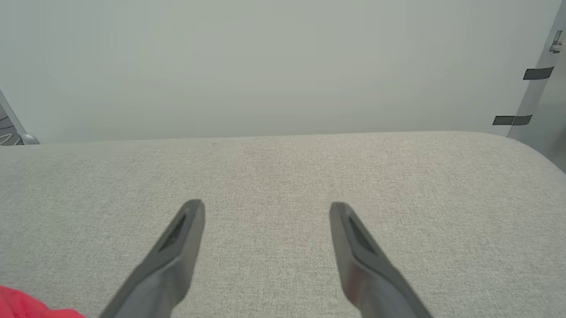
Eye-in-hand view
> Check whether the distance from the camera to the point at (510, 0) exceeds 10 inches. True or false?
True
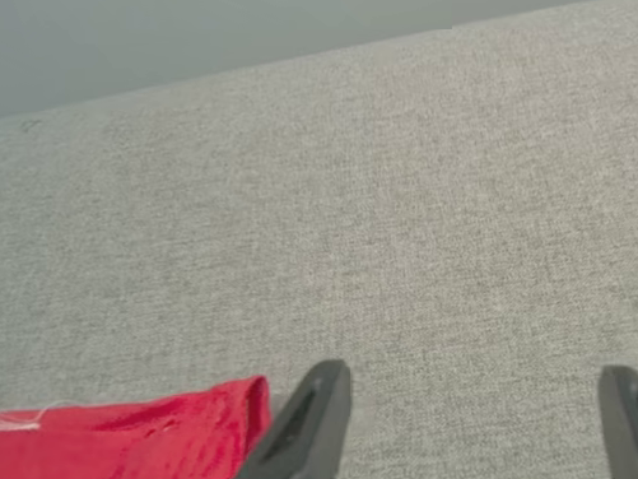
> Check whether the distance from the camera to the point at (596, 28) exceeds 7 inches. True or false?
True
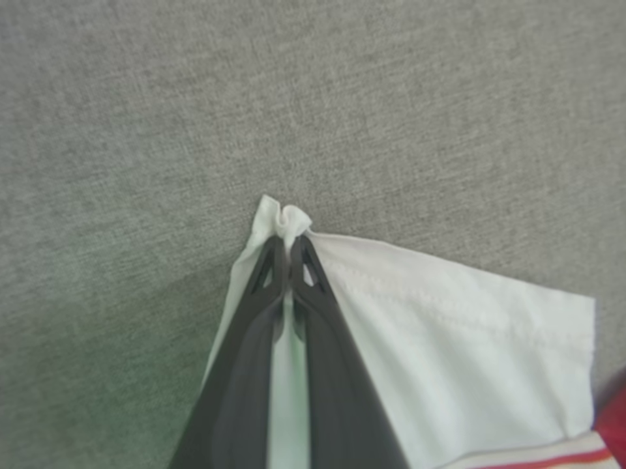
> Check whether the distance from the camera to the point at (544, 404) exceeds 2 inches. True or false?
True
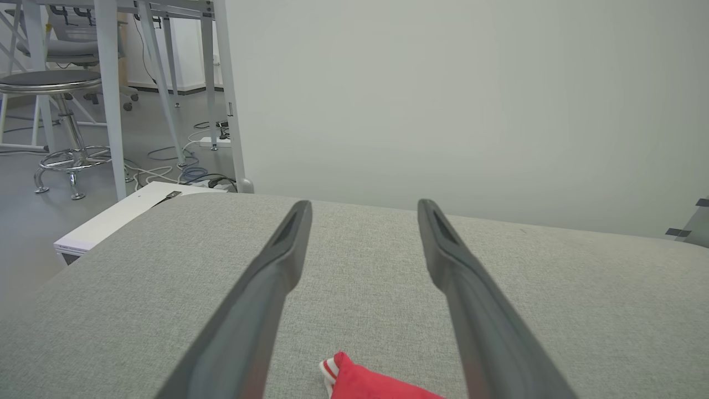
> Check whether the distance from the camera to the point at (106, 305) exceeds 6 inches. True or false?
True
